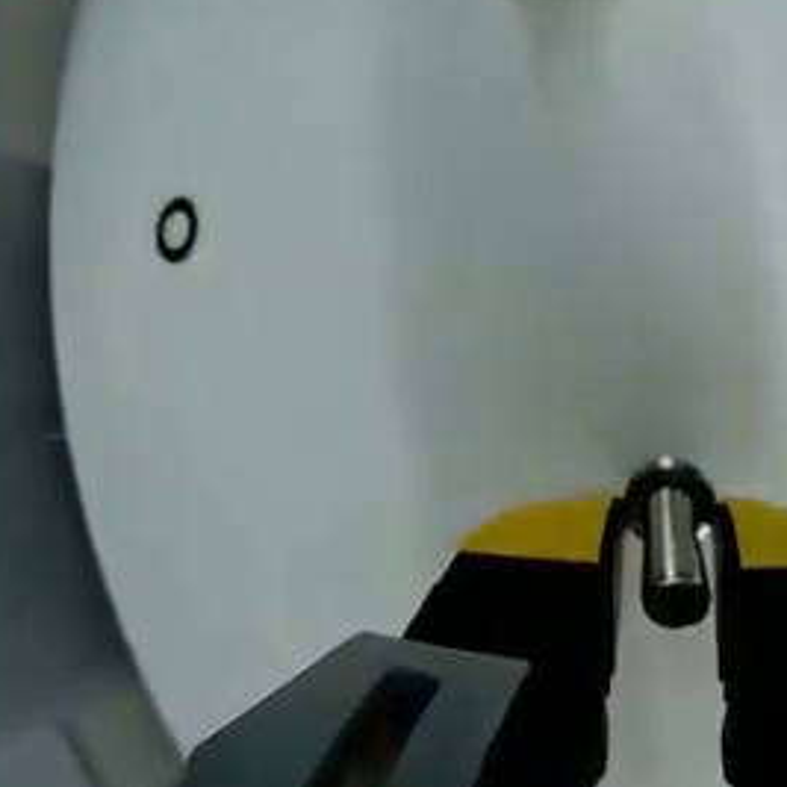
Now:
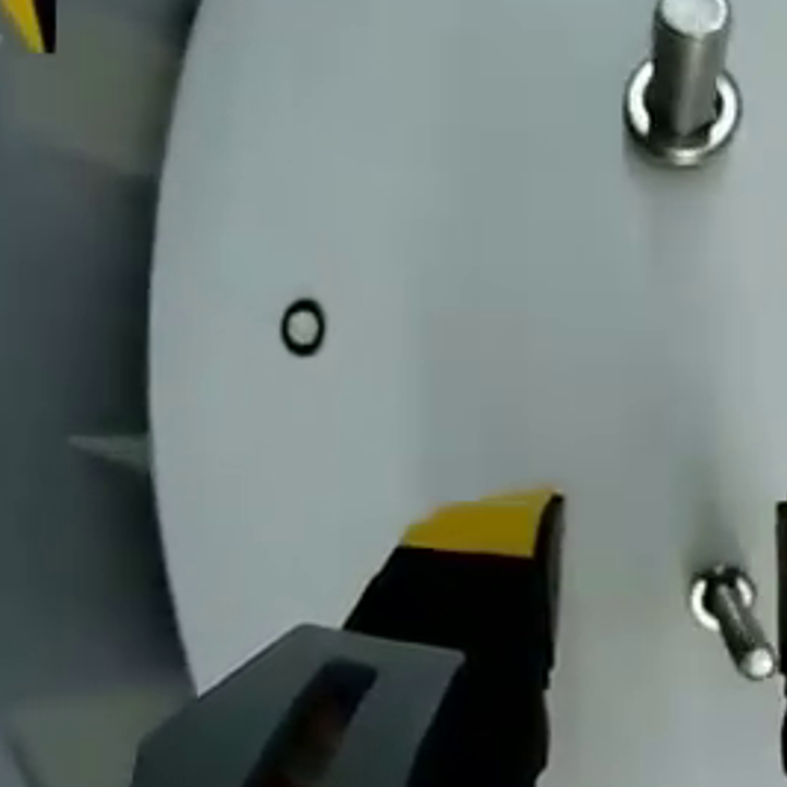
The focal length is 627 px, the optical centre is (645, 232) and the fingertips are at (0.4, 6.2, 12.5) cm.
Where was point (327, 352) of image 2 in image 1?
[201, 252]
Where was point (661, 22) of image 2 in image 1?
out of view
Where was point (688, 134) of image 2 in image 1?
out of view
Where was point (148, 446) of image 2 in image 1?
[62, 412]
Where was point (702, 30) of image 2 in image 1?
out of view
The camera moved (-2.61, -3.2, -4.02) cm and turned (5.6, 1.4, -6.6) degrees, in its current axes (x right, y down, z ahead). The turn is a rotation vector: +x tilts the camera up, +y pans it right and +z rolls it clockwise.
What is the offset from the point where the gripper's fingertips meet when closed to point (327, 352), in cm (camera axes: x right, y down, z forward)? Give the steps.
Match in image 1: (201, 252)
Lens distortion: too large to triangulate
Depth by eye ≈ 18.1 cm
Right of the camera ≈ -10.2 cm
Down from the camera ≈ 3.9 cm
From the fingertips = (right, down, depth) - fingertips = (-10.2, 3.9, 18.1) - (0.4, 6.2, 12.5) = (-10.6, -2.3, 5.6) cm
Is that point where the fingertips would close? no
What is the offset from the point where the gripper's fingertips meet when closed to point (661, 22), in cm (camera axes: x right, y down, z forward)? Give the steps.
Match in image 1: out of view, so can't triangulate
Depth by eye ≈ 13.9 cm
Right of the camera ≈ 0.4 cm
Down from the camera ≈ -4.9 cm
From the fingertips = (right, down, depth) - fingertips = (0.4, -4.9, 13.9) - (0.4, 6.2, 12.5) = (0.0, -11.1, 1.4) cm
Is that point where the fingertips would close? no
